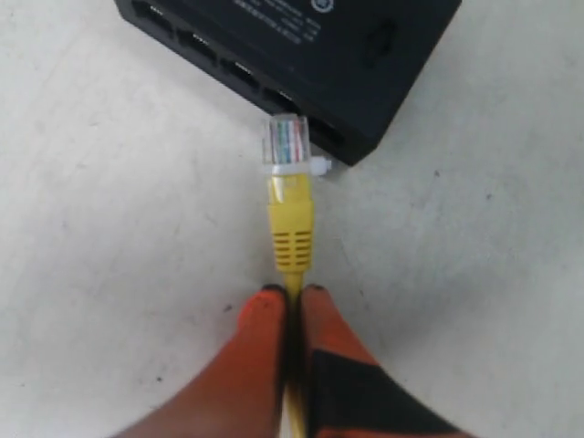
how far the spot at pixel (32,47) from the spot at pixel (173,411)
(in centimeters) Round it.
11 centimeters
I'd like to know the distance between the spot at pixel (223,111) and the spot at pixel (284,261). (in centimeters) Round it.
5 centimeters
Which lies at a shorter distance from the camera: the spot at pixel (547,15) or the spot at pixel (363,143)?
The spot at pixel (363,143)
what is distance of the spot at pixel (173,411) to the camera
(in centimeters) Round it.
6 centimeters
What distance separates the spot at pixel (32,47) from the camera in centimeters? Round it.
13 centimeters
How far is the spot at pixel (363,143) located from the spot at pixel (547,15) in centimeters? Round it.
10 centimeters
What depth does the camera see the spot at pixel (284,261) at in centimeters? Round it.
11 centimeters
